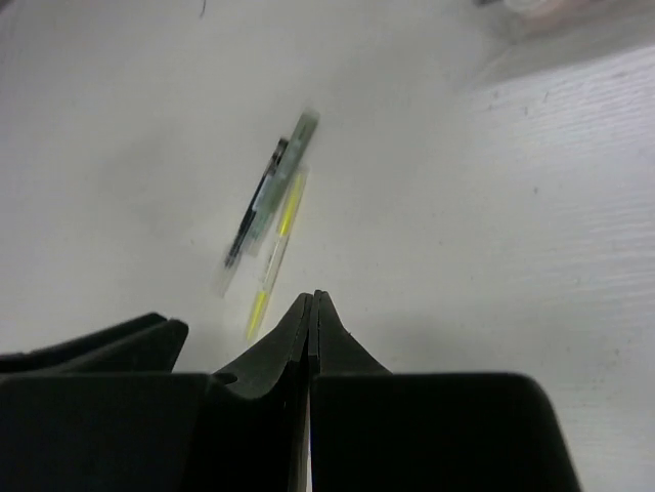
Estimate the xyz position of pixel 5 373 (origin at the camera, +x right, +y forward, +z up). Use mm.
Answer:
(-177, 218, -68)

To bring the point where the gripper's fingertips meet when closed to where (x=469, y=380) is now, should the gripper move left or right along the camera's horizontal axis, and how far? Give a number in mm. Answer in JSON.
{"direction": "right", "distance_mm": 17}

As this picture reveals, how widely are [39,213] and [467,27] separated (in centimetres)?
50.6

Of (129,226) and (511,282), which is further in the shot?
(129,226)

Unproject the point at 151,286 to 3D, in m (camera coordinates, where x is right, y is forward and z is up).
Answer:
(-0.171, 0.388, -0.036)

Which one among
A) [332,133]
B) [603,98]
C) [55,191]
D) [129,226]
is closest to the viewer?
[603,98]

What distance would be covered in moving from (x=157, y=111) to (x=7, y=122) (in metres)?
0.29

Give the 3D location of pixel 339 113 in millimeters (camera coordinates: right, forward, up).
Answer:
(7, 278, 93)

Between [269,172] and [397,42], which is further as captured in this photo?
[269,172]

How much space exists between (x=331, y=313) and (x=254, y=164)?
0.731ft

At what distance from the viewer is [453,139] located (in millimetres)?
243

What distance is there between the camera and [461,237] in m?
0.24

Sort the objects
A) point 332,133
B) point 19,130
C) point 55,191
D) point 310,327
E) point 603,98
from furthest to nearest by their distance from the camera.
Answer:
1. point 19,130
2. point 55,191
3. point 332,133
4. point 603,98
5. point 310,327

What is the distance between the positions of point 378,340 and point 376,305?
0.079 ft

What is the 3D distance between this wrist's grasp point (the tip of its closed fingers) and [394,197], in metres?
0.13

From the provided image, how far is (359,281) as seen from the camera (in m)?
0.28

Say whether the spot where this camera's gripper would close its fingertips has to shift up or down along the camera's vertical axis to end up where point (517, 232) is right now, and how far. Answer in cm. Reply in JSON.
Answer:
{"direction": "up", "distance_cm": 2.9}

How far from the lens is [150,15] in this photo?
1.196 feet

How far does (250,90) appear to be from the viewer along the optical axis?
1.032 ft

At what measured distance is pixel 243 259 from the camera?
32.7 cm

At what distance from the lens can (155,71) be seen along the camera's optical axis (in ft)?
1.21

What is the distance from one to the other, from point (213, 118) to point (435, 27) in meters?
0.19

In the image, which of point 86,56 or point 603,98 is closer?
point 603,98

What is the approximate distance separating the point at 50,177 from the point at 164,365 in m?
0.34

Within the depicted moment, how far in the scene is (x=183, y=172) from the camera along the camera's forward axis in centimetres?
35.6

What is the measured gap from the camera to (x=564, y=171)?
0.707 ft

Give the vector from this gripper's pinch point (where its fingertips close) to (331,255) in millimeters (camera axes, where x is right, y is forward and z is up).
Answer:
(6, 140, 14)
